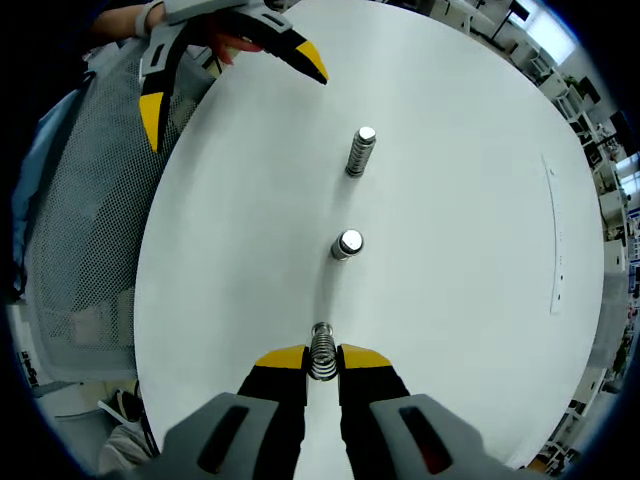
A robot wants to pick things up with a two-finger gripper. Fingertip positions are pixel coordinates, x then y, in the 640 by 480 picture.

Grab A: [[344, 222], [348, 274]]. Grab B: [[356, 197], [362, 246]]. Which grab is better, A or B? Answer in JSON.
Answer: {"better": "A", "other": "finger_hits_object"}

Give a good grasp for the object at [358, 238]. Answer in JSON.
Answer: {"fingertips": [[328, 228], [363, 266]]}

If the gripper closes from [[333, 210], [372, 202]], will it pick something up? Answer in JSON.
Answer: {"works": false, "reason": "misses"}

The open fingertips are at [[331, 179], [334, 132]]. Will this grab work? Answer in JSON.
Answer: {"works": false, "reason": "slips"}

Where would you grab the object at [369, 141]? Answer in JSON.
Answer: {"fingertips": [[337, 148], [381, 163]]}

